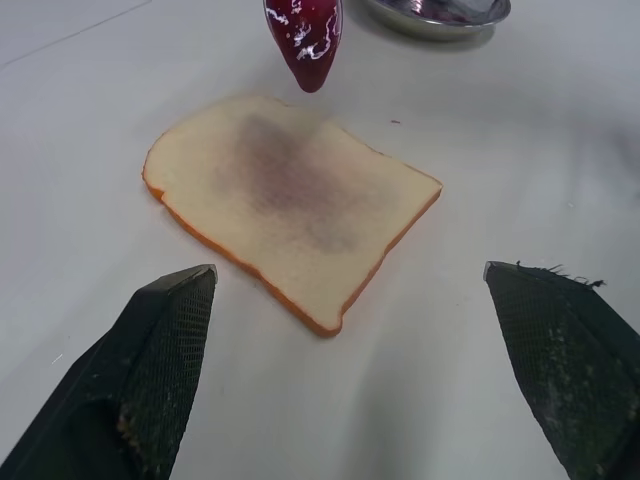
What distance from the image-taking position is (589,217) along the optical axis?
0.738 feet

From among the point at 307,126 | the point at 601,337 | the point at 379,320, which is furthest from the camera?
the point at 307,126

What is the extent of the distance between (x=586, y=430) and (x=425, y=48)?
31.7 cm

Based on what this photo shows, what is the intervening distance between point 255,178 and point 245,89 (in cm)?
8.4

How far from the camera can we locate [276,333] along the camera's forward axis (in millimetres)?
160

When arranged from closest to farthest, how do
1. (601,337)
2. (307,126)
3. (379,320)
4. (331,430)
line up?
1. (601,337)
2. (331,430)
3. (379,320)
4. (307,126)

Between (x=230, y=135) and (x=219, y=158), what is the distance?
19 mm

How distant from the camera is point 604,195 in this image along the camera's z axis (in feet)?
0.780

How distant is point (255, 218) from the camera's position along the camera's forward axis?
0.184 metres

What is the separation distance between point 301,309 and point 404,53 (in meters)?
0.240

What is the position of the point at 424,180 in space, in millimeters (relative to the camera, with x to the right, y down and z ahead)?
(56, -35, 212)

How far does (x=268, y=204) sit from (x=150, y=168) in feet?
0.209

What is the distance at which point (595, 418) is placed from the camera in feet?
0.209

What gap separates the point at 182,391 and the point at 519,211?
20.4 cm

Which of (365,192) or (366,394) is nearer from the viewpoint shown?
(366,394)

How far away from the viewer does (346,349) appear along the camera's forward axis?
160 mm

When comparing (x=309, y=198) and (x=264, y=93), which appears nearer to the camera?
(x=309, y=198)

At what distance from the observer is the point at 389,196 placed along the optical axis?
20.2 cm

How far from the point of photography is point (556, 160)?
0.824ft

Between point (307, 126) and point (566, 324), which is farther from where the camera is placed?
point (307, 126)

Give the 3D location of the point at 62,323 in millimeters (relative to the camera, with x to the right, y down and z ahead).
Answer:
(-98, 30, 150)

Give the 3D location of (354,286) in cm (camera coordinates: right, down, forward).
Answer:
(1.5, 1.7, 17.1)

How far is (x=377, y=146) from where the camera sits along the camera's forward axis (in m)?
0.236
